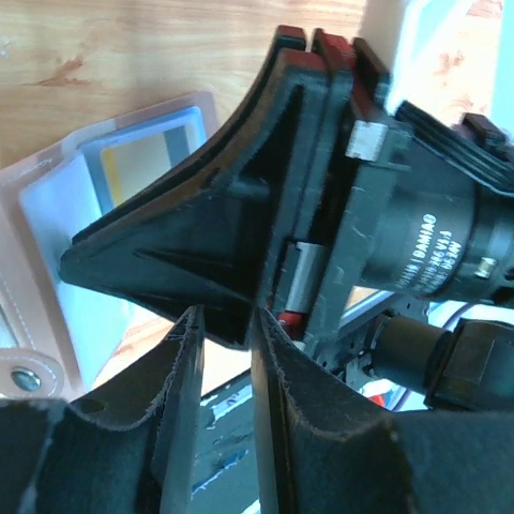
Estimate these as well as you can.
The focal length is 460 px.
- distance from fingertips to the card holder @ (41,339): 7.7 centimeters
